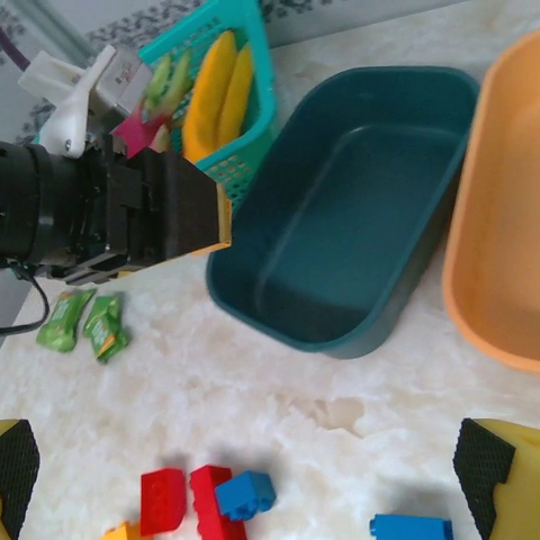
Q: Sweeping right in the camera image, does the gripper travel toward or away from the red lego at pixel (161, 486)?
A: Away from.
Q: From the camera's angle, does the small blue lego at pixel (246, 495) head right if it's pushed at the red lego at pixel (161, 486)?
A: No.
